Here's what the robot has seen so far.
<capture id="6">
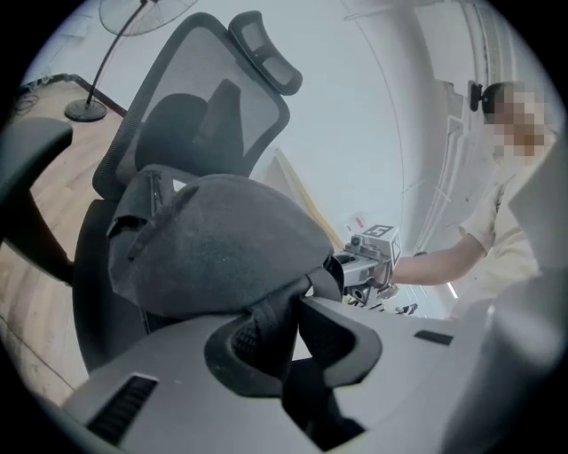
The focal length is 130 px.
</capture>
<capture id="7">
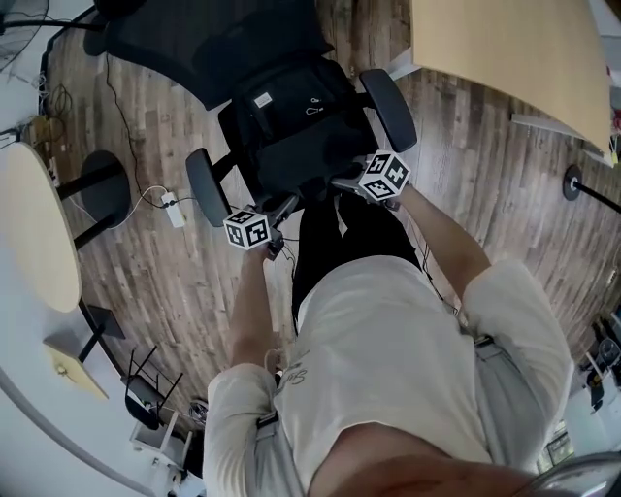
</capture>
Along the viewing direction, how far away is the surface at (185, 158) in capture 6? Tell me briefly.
Roughly 30 centimeters from the viewpoint.
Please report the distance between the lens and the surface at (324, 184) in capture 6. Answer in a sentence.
That's 161 centimeters.
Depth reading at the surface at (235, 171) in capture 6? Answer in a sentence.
The camera is 45 centimeters from the surface at (235, 171) in capture 6.
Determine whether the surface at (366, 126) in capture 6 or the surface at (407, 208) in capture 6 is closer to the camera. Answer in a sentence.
The surface at (366, 126) in capture 6 is in front.
